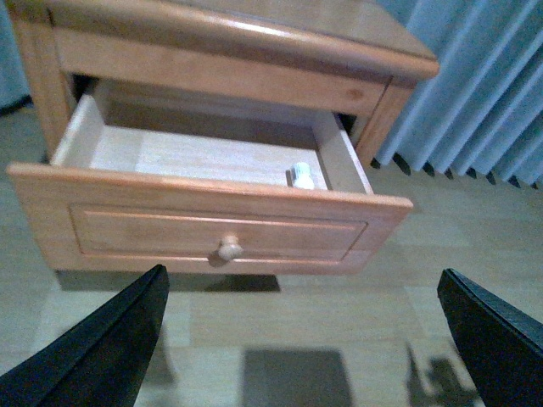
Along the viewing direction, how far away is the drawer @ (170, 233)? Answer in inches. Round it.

Depth: 12in.

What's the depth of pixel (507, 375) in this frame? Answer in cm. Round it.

Roughly 7cm.

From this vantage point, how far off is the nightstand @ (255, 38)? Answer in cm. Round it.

That's 34cm.

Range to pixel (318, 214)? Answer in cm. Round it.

Depth: 32cm.

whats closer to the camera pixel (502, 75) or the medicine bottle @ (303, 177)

The medicine bottle @ (303, 177), it seems.

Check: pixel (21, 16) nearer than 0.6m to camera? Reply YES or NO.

YES

